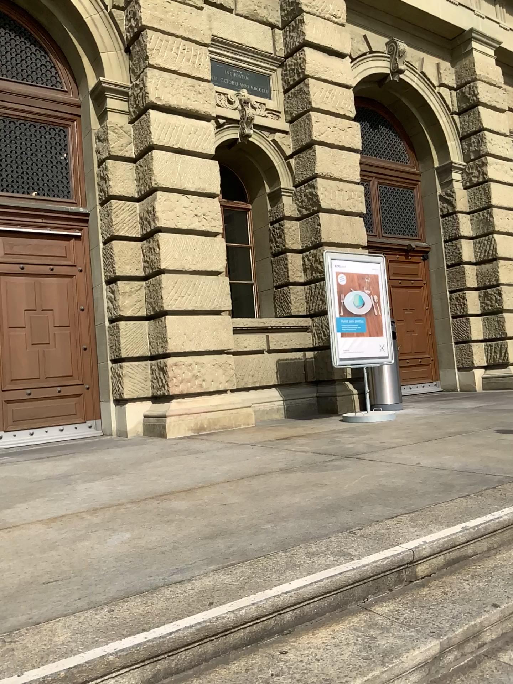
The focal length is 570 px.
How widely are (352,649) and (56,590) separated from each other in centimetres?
100

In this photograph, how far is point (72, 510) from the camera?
10.3 feet

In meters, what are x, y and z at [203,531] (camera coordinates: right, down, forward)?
(-0.23, 0.86, 2.49)

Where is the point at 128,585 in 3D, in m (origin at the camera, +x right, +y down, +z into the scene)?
(-0.43, 0.85, 1.93)

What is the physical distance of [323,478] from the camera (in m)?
3.43

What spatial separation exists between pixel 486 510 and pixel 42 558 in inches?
73.1

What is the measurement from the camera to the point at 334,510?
2697 mm

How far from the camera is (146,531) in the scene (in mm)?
2551

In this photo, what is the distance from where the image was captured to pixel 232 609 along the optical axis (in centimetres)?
169

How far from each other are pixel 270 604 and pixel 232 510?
3.60 ft

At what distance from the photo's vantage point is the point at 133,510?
2.99 meters

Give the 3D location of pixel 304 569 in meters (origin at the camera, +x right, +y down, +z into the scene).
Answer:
(0.17, 0.81, 1.96)

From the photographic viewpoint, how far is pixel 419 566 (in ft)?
7.20

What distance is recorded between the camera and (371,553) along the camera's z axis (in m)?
2.08

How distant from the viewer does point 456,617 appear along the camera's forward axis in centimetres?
185
